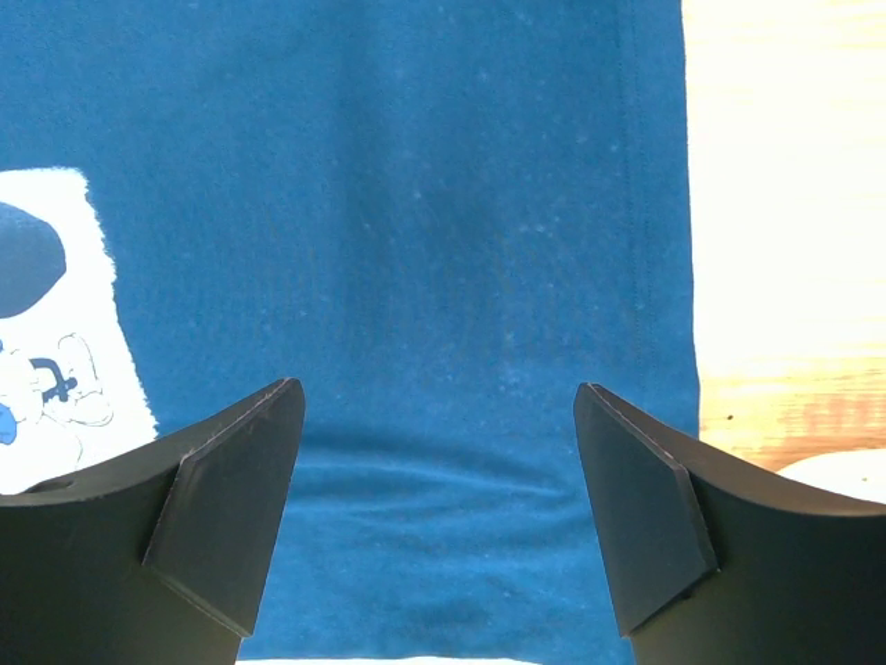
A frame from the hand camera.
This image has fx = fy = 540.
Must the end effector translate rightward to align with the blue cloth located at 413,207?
no
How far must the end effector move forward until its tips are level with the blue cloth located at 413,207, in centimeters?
It's 11.7 centimeters.
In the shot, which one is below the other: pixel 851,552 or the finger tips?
Pixel 851,552 appears below the finger tips in the shot.
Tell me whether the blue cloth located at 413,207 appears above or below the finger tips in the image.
In the image, the blue cloth located at 413,207 is above the finger tips.
